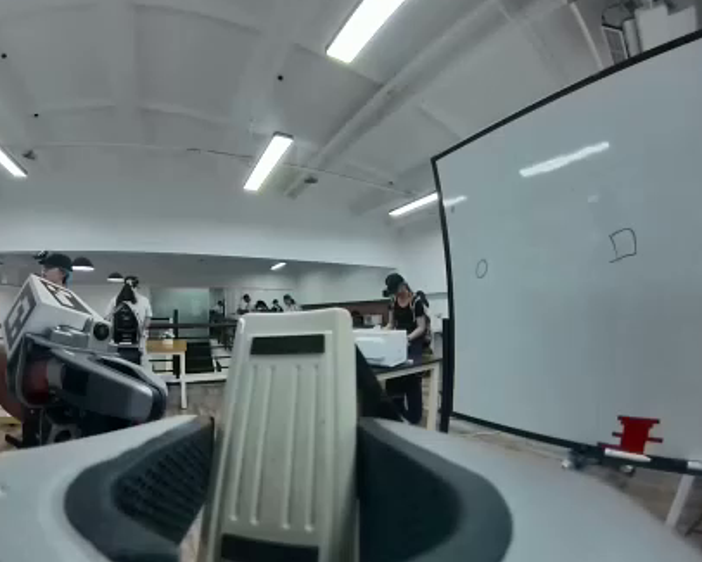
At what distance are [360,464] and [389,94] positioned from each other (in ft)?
12.807

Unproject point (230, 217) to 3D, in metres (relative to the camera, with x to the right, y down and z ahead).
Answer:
(-2.357, -1.321, 4.787)

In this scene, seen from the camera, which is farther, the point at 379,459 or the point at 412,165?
the point at 412,165

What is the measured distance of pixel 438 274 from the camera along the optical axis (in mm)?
5992

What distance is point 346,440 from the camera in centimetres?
7.9

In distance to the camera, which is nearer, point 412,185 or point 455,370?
point 455,370

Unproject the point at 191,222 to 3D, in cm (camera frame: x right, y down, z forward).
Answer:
(-301.6, -118.2, 434.4)

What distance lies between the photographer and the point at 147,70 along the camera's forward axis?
2024mm

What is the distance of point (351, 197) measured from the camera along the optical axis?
5969mm

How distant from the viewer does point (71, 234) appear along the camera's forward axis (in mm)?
3051

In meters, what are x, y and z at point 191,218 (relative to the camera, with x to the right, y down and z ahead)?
(-3.017, -1.251, 4.342)

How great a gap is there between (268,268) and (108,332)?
18.988 ft

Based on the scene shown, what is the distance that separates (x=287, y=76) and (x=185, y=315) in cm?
486.7

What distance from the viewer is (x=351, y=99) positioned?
3.248 m

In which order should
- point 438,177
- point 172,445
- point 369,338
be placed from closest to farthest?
point 172,445
point 438,177
point 369,338

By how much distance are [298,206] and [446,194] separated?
499.2 centimetres

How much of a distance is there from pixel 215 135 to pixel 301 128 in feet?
4.519

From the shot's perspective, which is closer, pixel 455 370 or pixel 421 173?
pixel 455 370

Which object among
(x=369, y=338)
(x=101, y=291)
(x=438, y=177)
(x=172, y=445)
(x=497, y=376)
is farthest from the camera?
(x=101, y=291)

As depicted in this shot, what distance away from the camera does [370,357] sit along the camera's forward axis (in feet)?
6.934

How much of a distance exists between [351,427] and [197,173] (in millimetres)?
5519

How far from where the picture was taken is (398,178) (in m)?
5.272

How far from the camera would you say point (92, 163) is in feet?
9.965
